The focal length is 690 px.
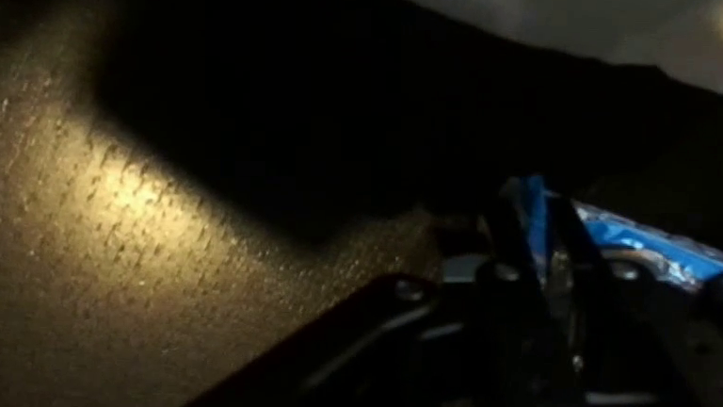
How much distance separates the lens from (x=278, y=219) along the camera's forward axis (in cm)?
16.3

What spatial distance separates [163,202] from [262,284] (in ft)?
0.101

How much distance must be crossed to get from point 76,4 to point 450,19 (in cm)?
7.7

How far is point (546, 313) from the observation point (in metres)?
0.110

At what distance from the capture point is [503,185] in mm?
170

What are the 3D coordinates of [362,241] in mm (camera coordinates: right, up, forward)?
(1, -9, 170)

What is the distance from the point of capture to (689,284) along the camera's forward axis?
0.151 meters

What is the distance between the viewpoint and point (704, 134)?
17.5 centimetres

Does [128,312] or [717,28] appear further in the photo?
[128,312]

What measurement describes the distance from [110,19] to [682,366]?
4.72 inches

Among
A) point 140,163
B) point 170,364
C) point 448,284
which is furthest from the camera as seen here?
point 170,364

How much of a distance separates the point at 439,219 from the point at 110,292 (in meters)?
0.078

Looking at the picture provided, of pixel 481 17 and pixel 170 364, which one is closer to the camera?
pixel 481 17

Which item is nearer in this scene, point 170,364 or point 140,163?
point 140,163

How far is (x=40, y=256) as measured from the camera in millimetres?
157

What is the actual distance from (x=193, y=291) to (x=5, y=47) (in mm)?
66

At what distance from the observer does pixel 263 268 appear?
0.168m

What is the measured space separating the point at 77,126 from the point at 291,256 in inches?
2.17

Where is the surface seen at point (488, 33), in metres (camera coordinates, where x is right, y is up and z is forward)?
(0.029, 0.039, 0.154)

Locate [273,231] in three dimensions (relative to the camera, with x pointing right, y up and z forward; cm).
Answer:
(-2.0, -0.6, 16.4)

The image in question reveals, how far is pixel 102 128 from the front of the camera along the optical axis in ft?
0.485

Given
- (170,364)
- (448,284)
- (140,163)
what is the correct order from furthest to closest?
1. (170,364)
2. (140,163)
3. (448,284)

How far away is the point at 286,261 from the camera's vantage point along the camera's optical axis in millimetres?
168
